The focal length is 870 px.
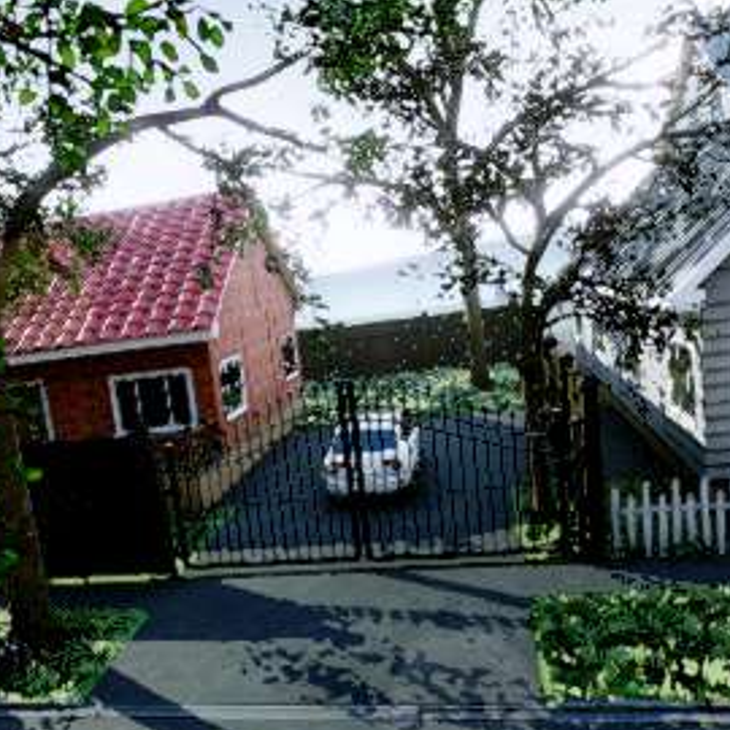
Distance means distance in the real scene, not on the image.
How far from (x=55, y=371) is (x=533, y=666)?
13620mm

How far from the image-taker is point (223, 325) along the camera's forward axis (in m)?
20.3

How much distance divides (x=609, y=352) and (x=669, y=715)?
16.0m

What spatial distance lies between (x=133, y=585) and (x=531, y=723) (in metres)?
7.28

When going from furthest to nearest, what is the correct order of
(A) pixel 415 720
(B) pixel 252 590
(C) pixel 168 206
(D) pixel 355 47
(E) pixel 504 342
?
(E) pixel 504 342 > (C) pixel 168 206 > (D) pixel 355 47 > (B) pixel 252 590 > (A) pixel 415 720

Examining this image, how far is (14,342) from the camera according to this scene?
19247 mm

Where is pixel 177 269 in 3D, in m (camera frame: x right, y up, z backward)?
(-4.53, 2.20, -20.40)

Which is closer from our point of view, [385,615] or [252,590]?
[385,615]

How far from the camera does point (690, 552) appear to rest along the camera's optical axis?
42.2ft

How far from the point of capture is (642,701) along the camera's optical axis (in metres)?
9.02

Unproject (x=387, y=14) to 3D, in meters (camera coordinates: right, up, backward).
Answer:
(0.21, 5.31, -14.39)

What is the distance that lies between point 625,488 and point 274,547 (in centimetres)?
645

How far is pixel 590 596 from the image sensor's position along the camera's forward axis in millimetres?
11563

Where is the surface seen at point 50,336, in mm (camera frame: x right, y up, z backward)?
(-7230, 623, -19053)

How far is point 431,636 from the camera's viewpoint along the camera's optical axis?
10825 mm

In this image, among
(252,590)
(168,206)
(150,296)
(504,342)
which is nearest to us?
(252,590)

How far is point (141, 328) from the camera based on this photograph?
18770mm

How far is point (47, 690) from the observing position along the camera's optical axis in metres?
10.1

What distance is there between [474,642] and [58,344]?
12099mm

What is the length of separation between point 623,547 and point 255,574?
18.0ft

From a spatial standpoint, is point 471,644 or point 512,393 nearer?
point 471,644

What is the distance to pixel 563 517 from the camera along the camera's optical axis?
516 inches
